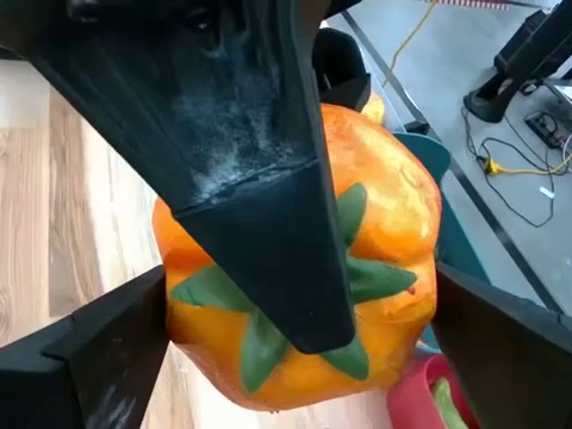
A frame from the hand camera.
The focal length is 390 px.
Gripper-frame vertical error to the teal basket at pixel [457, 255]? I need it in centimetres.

It's 11 centimetres down.

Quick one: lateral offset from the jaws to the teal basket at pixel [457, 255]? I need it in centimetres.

Close to 17 centimetres right.

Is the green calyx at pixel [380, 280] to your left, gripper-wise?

no

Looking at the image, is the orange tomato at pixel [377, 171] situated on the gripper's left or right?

right

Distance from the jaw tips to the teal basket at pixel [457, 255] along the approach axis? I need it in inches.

9 inches in the pointing direction.

